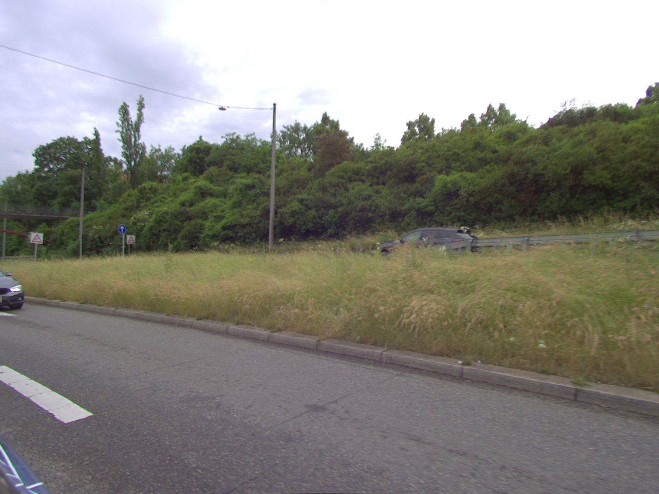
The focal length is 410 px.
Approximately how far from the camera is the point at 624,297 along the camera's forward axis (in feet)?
17.6

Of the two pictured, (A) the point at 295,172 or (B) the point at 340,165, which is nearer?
(B) the point at 340,165

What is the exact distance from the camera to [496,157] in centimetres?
2610

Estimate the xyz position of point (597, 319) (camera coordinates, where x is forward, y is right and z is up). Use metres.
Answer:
(4.98, 3.23, -0.85)

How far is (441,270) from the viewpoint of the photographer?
7.22m

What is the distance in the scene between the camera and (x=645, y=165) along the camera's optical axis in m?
18.1

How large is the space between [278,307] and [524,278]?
171 inches

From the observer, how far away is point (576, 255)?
22.2 ft

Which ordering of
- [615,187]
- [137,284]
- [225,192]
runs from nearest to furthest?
[137,284] < [615,187] < [225,192]

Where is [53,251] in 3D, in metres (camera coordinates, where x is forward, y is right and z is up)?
(56.87, -38.35, -0.66)

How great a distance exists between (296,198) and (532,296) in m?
25.4

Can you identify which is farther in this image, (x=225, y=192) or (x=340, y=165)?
(x=225, y=192)

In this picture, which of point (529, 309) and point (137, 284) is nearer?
point (529, 309)

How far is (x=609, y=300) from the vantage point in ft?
17.3

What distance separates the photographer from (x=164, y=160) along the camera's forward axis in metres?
72.2

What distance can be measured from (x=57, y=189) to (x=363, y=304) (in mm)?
81871

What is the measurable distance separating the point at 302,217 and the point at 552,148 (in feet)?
53.0

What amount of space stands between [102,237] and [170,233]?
37.8 feet

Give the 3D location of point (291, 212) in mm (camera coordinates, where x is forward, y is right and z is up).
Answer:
(29060, -2682, 2388)

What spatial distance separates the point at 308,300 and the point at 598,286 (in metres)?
4.54

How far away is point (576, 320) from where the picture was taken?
512cm

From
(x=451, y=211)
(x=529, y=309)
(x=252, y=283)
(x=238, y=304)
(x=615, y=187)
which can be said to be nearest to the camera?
(x=529, y=309)

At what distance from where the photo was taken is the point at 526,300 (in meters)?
5.86
